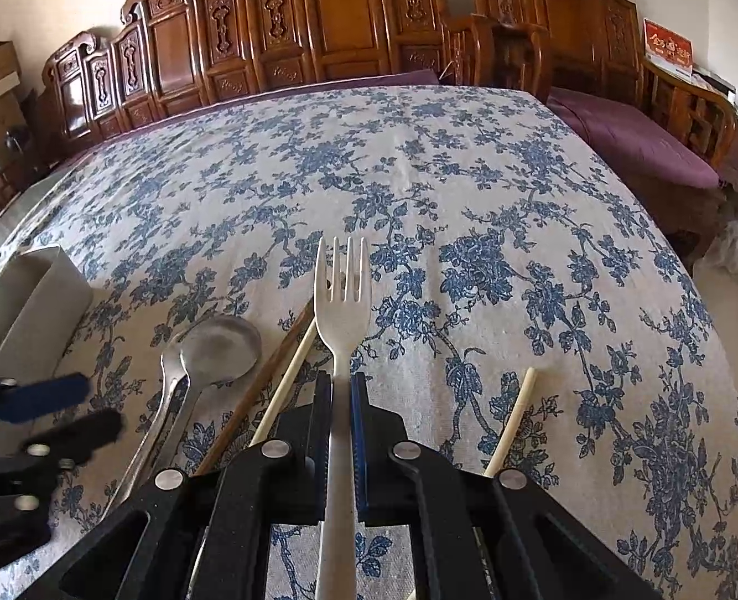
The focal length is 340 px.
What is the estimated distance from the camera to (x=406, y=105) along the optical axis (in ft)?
1.401

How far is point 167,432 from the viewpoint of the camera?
0.488ft

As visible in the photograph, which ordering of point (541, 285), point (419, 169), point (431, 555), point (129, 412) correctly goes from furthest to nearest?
point (419, 169)
point (541, 285)
point (129, 412)
point (431, 555)

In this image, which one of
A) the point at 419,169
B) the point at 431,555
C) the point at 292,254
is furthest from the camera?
the point at 419,169

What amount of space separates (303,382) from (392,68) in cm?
116.7

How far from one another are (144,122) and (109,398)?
1.519 metres

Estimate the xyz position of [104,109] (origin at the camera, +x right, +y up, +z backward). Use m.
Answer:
(-1.236, 0.920, -1.063)

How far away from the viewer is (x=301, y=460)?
0.251 ft

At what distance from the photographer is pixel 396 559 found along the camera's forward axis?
10.8cm

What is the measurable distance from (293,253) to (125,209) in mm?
255

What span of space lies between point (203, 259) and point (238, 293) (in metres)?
0.058

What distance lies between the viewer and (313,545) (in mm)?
113

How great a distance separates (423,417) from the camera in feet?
0.490

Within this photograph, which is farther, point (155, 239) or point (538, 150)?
point (538, 150)

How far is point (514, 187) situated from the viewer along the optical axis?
26.7 centimetres

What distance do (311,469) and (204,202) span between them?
0.299 metres

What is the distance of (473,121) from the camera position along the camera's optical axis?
1.236 feet

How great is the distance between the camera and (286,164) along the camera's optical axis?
1.083 feet

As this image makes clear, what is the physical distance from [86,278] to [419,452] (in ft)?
1.097

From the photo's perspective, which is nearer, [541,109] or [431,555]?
[431,555]

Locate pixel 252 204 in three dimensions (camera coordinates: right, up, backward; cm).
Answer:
(-10.2, 8.5, -28.2)

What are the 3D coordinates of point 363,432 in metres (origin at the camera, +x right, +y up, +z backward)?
(-0.001, -0.036, -0.089)

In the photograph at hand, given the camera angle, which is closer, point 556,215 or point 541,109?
point 556,215
